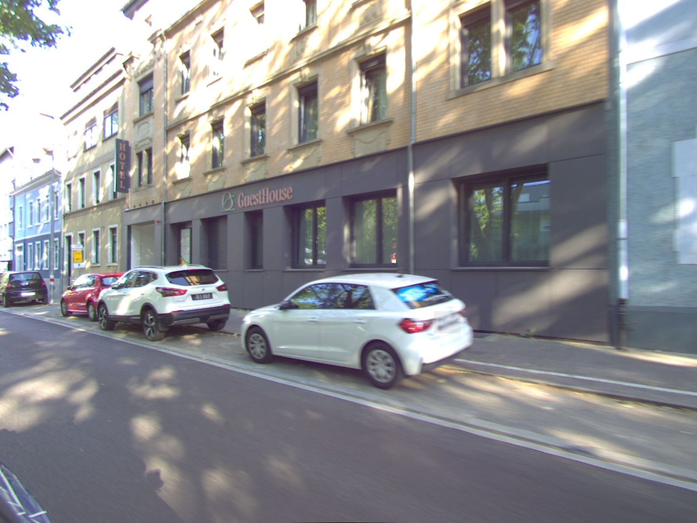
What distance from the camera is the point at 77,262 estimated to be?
24.9m

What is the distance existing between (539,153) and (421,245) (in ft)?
10.2

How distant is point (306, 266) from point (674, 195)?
927 cm

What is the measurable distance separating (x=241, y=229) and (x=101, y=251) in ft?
44.0

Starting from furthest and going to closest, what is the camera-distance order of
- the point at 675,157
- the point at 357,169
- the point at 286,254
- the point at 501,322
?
the point at 286,254, the point at 357,169, the point at 501,322, the point at 675,157

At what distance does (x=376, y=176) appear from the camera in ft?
36.5

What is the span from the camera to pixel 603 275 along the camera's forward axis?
767cm

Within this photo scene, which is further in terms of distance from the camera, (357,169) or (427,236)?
(357,169)

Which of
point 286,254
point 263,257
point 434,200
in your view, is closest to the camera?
point 434,200

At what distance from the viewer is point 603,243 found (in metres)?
7.70

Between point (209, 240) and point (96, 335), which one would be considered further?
point (209, 240)

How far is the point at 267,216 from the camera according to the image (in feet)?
46.4

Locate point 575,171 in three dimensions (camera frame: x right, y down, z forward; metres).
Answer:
(4.19, -1.62, 8.03)

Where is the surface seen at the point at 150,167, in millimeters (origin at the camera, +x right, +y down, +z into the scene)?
(-9329, -4323, 20448)

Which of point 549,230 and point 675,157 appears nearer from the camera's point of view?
point 675,157

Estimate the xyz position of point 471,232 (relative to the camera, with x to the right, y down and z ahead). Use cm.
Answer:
(291, -68, 1028)

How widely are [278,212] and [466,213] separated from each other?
6.19m

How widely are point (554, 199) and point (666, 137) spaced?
1.90m

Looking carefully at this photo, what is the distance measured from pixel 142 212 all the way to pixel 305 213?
33.5 ft

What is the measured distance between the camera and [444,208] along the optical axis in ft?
32.1

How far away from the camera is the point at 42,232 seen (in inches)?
1257

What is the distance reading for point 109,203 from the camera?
2323cm

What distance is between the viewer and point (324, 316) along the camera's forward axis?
6.19 metres
